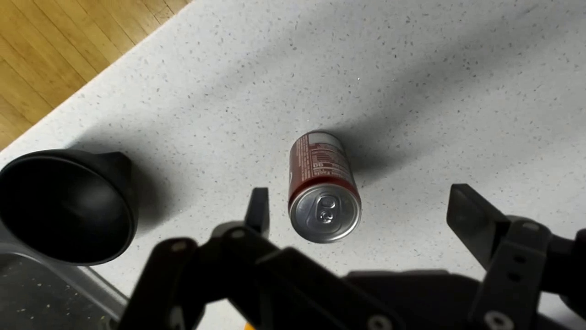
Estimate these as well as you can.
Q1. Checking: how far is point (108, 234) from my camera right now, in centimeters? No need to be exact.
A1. 34 cm

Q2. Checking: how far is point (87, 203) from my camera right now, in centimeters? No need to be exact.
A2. 35 cm

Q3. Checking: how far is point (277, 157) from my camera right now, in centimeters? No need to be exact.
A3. 34 cm

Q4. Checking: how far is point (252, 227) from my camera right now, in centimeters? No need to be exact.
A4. 12 cm

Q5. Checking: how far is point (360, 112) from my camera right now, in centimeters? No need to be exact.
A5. 32 cm

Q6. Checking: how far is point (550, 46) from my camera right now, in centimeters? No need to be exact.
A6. 29 cm

